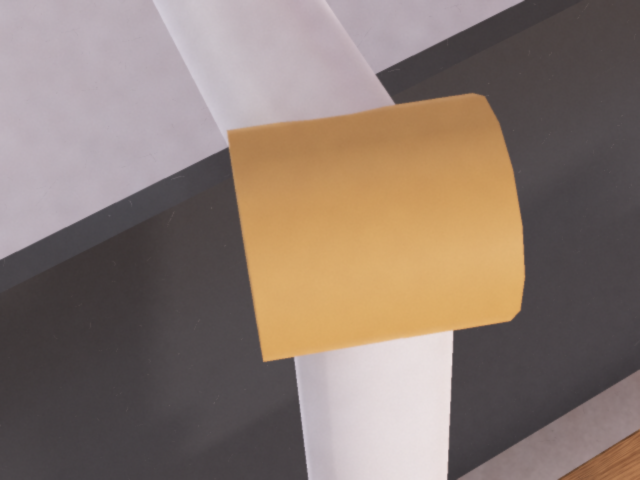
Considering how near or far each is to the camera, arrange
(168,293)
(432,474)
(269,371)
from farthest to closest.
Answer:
(269,371) → (168,293) → (432,474)

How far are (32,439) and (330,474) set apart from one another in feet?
1.299

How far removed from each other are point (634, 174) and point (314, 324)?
748 millimetres

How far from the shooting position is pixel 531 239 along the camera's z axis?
1.078 m

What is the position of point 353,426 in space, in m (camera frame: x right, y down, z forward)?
(0.014, 0.076, 0.477)

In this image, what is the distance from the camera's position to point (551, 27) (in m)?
0.772

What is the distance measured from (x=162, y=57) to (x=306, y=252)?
1.773 m

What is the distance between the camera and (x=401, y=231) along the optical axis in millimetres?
395

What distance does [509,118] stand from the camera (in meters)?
0.848

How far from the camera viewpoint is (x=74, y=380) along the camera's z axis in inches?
31.79

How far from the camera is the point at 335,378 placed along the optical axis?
45.7 cm

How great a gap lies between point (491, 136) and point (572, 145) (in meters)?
0.568

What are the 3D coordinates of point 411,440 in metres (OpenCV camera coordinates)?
(0.038, 0.083, 0.487)

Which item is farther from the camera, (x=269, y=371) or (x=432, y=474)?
(x=269, y=371)

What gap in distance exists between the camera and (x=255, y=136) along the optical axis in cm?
41.4

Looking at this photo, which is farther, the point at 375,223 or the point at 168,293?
the point at 168,293

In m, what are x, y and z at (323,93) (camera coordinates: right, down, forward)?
(0.001, -0.055, 0.437)

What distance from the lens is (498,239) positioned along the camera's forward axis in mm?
399

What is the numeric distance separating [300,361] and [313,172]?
0.105 meters

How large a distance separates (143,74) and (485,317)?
5.723 feet

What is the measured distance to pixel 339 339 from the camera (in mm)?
415

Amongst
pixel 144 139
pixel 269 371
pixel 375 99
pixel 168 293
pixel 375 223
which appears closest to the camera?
pixel 375 223

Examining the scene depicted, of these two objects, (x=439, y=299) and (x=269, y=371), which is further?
(x=269, y=371)
